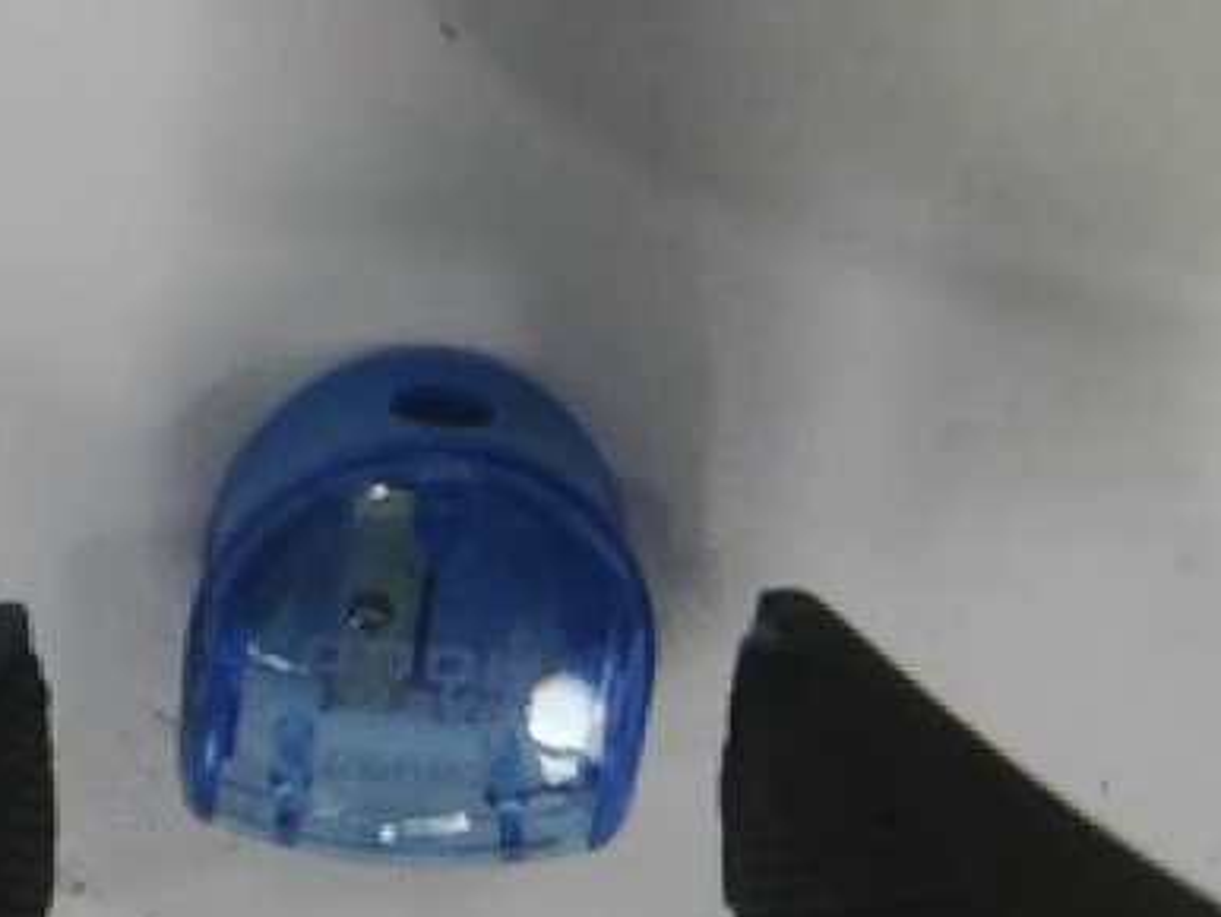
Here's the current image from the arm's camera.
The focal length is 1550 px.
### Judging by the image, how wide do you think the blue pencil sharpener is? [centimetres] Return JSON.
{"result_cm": 3.5}

